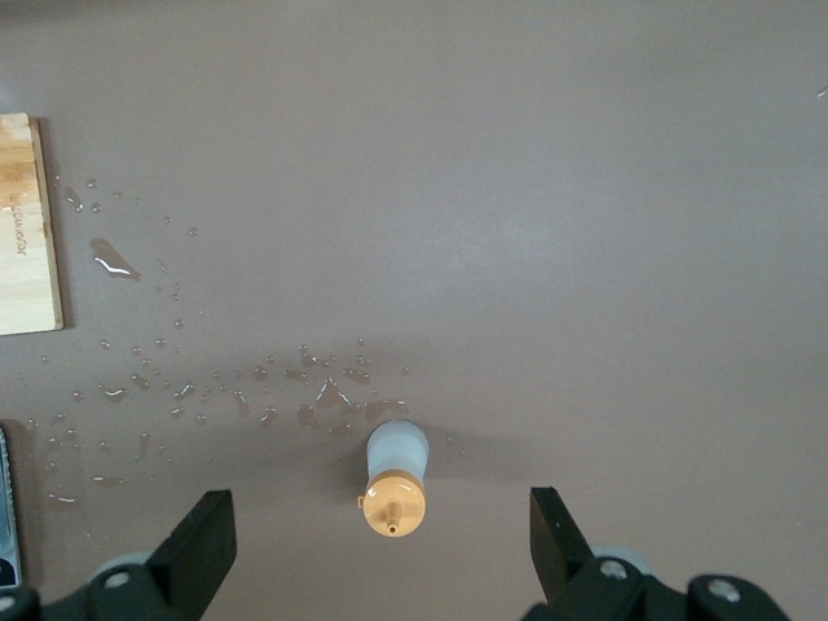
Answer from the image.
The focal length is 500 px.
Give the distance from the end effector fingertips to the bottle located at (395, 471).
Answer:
11.4 in
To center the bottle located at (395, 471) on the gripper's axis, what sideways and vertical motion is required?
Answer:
0.2 in left and 4.4 in down
